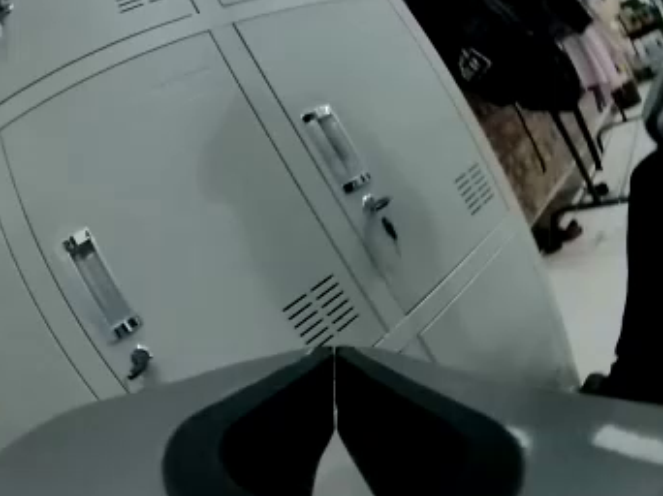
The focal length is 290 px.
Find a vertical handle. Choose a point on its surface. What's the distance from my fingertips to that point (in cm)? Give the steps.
Where the fingertips would meet: pixel (365, 347), depth ~ 11.0 cm
Vertical handle: pixel (353, 171), depth ~ 34.5 cm
Forward = object depth - fingertip depth = 34.5 - 11.0 = 23.5 cm
Right of the fingertips ~ 0.2 cm
Down from the fingertips ~ -10.3 cm
Total distance = sqrt(forward**2 + right**2 + down**2) = sqrt(23.5**2 + 0.2**2 + (-10.3)**2) = 25.7 cm
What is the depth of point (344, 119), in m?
0.349
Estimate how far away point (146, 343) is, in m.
0.231
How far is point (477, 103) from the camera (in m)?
1.036
